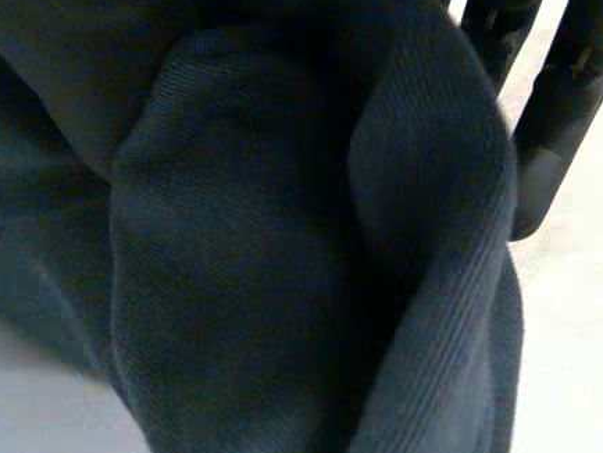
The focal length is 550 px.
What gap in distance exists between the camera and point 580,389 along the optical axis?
1.634 ft

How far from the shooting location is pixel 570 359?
0.51 m

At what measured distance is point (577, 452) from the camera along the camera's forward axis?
48.9 cm

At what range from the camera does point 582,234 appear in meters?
0.52

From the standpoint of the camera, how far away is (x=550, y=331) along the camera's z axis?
1.698ft

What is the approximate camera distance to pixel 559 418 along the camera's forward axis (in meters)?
0.50

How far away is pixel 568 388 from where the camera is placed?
50.2cm

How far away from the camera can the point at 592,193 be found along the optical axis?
20.66 inches

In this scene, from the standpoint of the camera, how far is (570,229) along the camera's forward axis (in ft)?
1.73

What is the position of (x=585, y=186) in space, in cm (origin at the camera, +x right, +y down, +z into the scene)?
(28.6, -4.0, 52.9)
